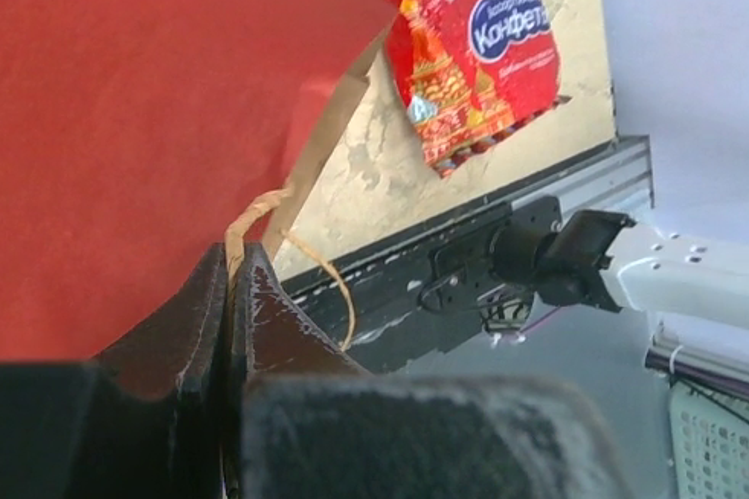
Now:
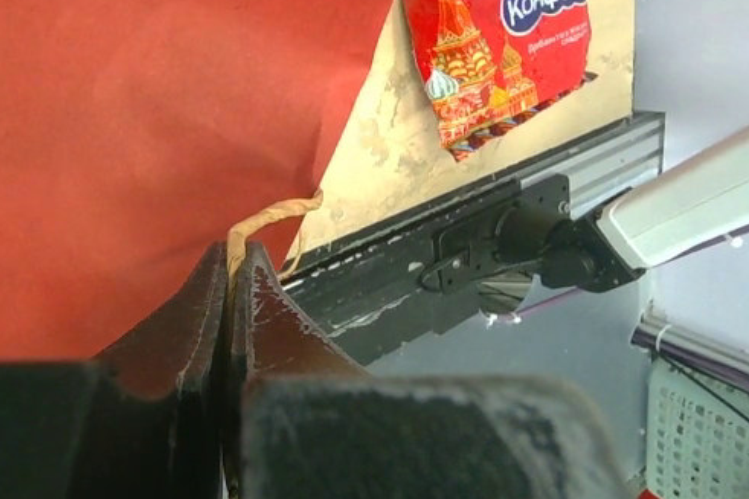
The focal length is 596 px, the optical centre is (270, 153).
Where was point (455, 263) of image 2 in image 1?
[452, 281]
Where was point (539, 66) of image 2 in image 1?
[511, 89]
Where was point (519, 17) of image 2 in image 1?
[488, 45]
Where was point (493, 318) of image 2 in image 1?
[497, 337]
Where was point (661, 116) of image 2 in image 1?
[645, 139]
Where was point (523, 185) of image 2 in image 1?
[515, 206]
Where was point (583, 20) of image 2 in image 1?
[549, 46]
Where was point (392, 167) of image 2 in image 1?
[384, 189]
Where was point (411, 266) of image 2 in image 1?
[410, 284]
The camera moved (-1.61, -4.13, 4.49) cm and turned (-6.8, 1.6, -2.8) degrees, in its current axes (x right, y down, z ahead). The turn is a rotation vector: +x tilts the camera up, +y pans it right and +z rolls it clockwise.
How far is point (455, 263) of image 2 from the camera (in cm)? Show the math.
Same point in image 1: (452, 281)
Lens distortion: small
Without the rotation = (452, 281) rotated by (6.8, -1.6, 2.8) degrees = (426, 216)
Disparity in y = 216 - 263 = -47 px
Pixels from centre = 216 - 153 = 63 px
Depth = (focal length * move down - pixels from centre * move ahead) / disparity = (596 * (-4.13) - 63 * 4.49) / (-47) = (-2461.48 - 282.87) / (-47) = -2744.35 / (-47) = 58.4 cm
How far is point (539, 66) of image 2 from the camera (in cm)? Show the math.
Same point in image 1: (511, 89)
Lens distortion: small
Without the rotation = (511, 89) rotated by (6.8, -1.6, 2.8) degrees = (501, 29)
Disparity in x = 501 - 539 = -38 px
Pixels from centre = 501 - 270 = 231 px
Depth = (focal length * move right - pixels from centre * move ahead) / disparity = (596 * (-1.61) - 231 * 4.49) / (-38) = (-959.56 - 1037.19) / (-38) = -1996.75 / (-38) = 52.5 cm
